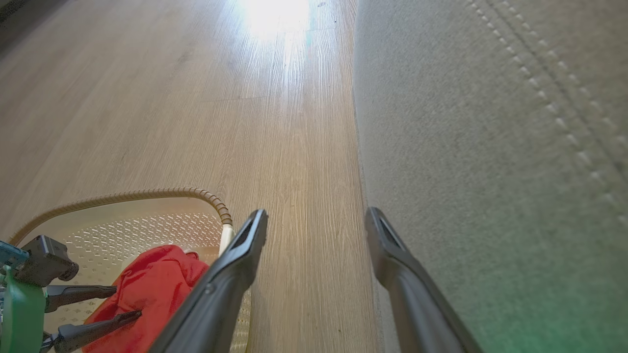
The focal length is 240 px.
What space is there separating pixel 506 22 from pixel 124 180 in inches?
24.24

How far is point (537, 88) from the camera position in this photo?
3.26 inches

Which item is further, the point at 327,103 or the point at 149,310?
the point at 327,103

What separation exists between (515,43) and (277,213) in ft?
1.24

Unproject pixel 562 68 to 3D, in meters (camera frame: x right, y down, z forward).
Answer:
(0.084, -0.037, 0.078)

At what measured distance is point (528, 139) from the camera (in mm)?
83

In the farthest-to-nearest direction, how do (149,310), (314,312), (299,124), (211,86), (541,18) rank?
(211,86), (299,124), (314,312), (149,310), (541,18)

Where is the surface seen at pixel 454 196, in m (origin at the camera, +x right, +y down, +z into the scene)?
(0.068, 0.010, 0.118)

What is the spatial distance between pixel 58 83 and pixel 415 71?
41.79 inches

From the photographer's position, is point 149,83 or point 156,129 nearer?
point 156,129

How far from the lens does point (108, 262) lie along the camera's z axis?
0.34m

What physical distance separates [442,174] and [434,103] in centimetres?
4.3

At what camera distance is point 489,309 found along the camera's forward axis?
0.306 feet

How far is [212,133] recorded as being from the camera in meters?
0.54

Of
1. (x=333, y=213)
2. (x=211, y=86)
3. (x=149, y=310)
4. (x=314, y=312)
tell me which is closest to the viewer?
(x=149, y=310)

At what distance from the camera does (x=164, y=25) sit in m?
0.85

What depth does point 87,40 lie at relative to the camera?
858 millimetres

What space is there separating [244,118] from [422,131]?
1.547ft

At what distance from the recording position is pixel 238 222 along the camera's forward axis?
41.9 cm

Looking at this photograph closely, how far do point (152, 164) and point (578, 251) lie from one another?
0.61 m

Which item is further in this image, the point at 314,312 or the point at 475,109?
the point at 314,312

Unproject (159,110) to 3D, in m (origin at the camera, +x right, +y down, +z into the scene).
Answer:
(-0.382, -0.164, 0.596)

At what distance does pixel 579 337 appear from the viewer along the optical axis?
0.06 meters
